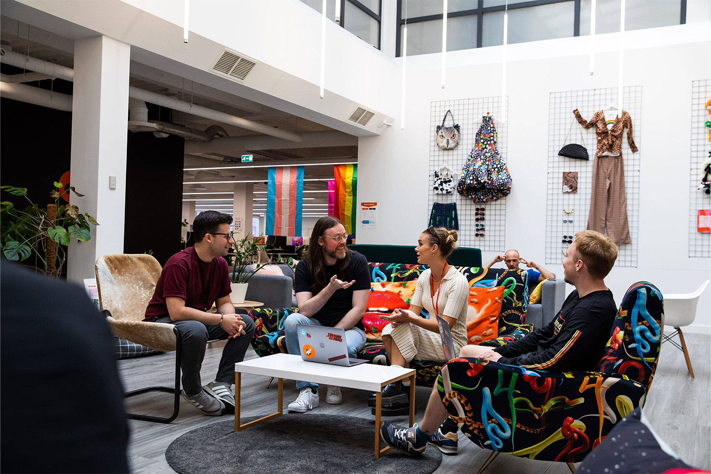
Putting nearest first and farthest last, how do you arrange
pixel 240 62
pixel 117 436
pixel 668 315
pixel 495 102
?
pixel 117 436 < pixel 668 315 < pixel 240 62 < pixel 495 102

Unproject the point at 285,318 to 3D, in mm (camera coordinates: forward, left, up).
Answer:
(4180, 494, -571)

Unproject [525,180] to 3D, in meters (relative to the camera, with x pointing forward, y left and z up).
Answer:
(7.82, -2.23, 0.74)

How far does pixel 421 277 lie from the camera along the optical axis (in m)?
3.62

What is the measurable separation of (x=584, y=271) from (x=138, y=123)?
312 inches

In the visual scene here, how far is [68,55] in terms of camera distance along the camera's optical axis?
841 centimetres

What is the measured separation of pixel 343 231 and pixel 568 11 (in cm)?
576

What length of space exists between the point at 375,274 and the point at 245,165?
10.4 m

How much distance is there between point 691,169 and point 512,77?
248cm

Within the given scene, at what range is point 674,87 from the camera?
7113mm

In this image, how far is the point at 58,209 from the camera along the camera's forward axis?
4.93 m

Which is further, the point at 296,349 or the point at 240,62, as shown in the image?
the point at 240,62

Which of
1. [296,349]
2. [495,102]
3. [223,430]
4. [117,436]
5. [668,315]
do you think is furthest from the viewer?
[495,102]

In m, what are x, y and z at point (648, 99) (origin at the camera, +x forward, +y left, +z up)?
(7.23, -3.56, 1.67)

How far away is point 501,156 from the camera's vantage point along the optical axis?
7.98 meters

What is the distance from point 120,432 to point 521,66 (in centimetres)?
808

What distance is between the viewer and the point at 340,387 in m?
3.91

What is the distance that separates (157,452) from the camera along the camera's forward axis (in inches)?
107

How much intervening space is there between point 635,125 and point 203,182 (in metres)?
14.2

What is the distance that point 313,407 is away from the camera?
3512 mm

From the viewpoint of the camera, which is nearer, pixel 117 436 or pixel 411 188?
pixel 117 436

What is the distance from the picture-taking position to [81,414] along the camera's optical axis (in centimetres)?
56

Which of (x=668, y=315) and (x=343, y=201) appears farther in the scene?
(x=343, y=201)
